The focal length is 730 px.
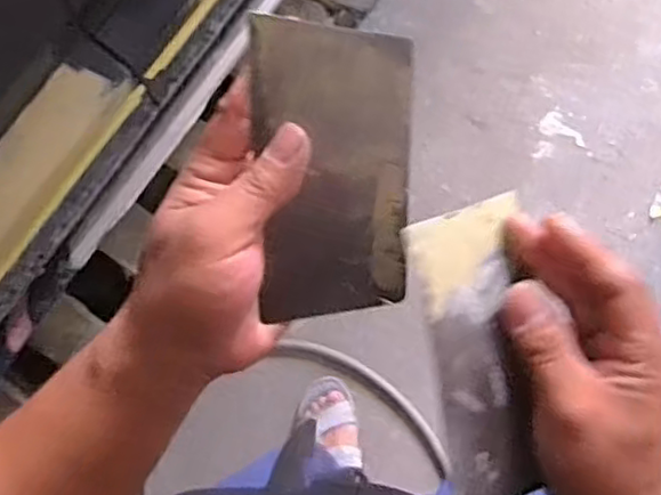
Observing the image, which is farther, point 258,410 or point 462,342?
point 258,410

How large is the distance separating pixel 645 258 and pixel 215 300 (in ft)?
3.97

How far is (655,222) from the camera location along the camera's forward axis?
1329mm

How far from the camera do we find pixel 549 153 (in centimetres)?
136.7

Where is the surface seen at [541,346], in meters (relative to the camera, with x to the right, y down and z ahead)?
(0.093, 0.043, 0.324)

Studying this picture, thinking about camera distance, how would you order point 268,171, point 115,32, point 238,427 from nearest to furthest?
point 268,171 → point 115,32 → point 238,427

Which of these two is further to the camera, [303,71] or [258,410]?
[258,410]

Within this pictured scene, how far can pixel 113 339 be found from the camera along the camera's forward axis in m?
0.32

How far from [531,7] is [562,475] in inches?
49.69

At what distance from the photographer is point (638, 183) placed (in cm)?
134.5

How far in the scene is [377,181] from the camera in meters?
0.33

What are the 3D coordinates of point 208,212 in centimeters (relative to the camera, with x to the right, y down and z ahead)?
(-4.9, -1.4, 29.7)

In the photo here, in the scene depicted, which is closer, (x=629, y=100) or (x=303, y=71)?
(x=303, y=71)

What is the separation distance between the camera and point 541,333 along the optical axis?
0.33m

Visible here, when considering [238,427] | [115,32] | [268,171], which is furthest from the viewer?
[238,427]

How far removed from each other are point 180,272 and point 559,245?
165 mm

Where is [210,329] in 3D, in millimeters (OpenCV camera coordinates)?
(-49, 33, 306)

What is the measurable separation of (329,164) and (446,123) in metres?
1.11

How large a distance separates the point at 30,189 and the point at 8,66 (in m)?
0.15

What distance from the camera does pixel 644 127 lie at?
4.445 feet

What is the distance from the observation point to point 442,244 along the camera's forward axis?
1.062ft

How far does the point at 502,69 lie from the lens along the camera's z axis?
140.1 cm

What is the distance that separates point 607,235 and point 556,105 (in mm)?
265
